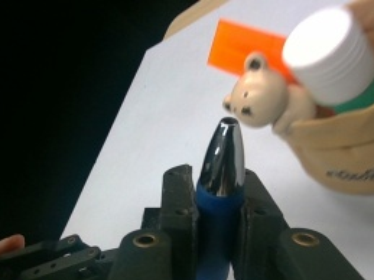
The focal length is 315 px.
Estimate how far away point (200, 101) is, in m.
0.37
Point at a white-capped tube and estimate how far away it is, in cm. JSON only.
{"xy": [330, 54], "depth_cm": 10.4}
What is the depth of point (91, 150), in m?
1.15
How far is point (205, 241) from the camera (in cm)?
8.8
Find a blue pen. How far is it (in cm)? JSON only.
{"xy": [217, 210], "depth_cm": 8.3}
